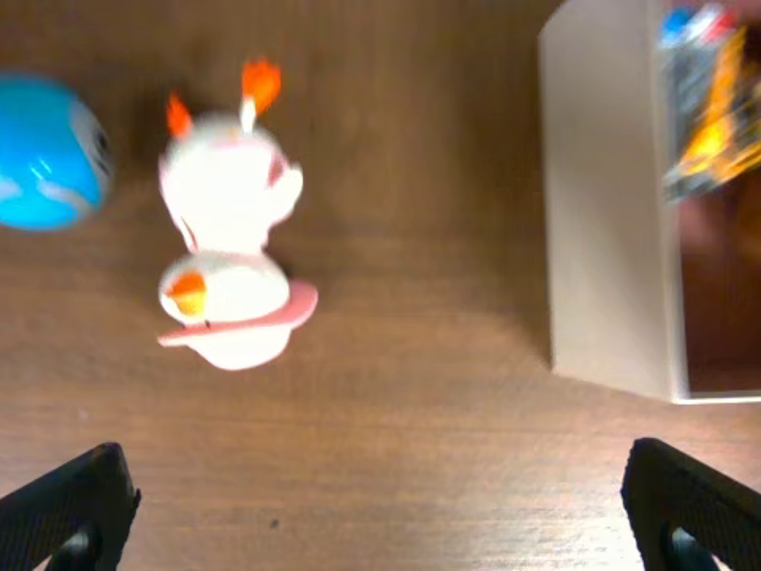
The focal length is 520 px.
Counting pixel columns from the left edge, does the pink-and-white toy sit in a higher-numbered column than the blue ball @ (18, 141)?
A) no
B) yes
B) yes
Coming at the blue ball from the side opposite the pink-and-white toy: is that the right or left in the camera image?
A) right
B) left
B) left
